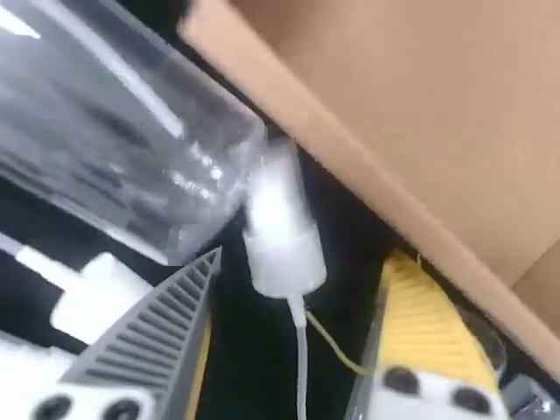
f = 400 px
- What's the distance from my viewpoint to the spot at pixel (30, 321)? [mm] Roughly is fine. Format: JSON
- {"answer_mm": 129}
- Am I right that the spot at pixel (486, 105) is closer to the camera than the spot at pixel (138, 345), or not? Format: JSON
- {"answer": false}
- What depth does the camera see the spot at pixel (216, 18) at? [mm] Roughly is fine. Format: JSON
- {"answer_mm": 67}
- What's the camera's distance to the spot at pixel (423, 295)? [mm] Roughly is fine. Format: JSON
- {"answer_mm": 107}
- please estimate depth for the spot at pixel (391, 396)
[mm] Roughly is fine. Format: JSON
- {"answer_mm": 75}
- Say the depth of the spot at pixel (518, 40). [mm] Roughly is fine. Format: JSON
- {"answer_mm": 137}
